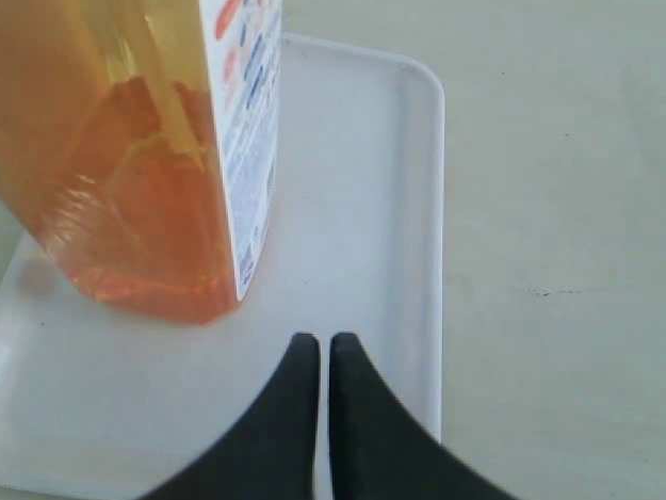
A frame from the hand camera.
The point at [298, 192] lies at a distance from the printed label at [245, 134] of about 125 mm.
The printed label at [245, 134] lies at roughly 157 mm from the camera.
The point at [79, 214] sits 169 mm from the camera.
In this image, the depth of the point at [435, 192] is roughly 291 mm.
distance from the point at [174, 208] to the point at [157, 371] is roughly 102 mm
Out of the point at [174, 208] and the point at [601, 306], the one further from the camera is the point at [601, 306].
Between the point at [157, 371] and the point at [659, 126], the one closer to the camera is the point at [157, 371].
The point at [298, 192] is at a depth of 282 mm.
